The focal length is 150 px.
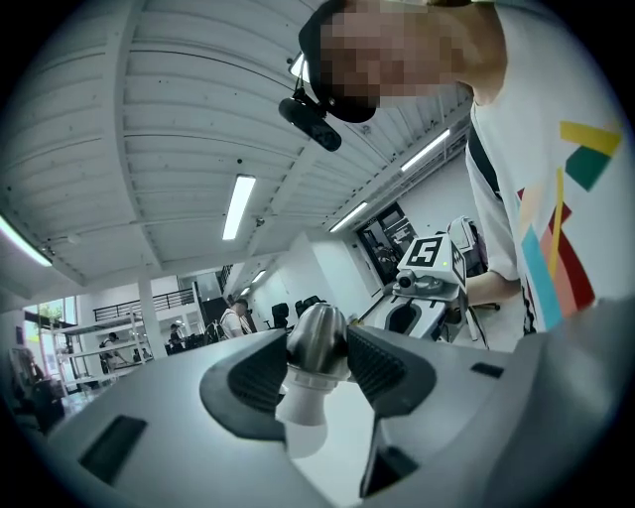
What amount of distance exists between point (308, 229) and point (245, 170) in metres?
2.44

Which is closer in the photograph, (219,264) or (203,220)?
(203,220)

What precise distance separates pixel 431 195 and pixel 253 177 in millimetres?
4918

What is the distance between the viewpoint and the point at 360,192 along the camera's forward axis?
3.47 metres

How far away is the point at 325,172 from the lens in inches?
94.03

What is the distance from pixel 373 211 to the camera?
15.510ft

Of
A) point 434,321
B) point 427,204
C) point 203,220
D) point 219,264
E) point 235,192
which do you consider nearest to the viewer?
point 434,321

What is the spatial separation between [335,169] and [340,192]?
837 mm

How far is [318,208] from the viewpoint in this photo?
3.45m

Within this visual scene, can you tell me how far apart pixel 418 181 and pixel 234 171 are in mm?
4733

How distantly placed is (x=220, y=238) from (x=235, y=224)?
113.3cm

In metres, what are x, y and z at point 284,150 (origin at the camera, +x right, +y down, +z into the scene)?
(-0.415, -1.313, 1.667)

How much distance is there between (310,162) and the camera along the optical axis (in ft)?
5.79

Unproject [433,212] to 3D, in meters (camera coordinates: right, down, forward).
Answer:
(3.575, -1.254, 3.874)

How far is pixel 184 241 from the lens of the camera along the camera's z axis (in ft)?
7.08

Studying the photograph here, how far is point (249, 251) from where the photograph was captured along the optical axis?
351.8 centimetres

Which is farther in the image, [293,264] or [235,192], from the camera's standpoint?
[293,264]

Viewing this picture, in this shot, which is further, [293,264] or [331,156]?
[293,264]

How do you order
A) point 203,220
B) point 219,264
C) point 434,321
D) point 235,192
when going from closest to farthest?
point 434,321 < point 235,192 < point 203,220 < point 219,264

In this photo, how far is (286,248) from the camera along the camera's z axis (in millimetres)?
4347

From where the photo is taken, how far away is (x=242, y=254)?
3.49 metres

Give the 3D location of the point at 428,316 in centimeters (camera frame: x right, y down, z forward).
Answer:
(15.2, 8.6, 16.9)

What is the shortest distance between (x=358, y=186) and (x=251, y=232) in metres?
2.64
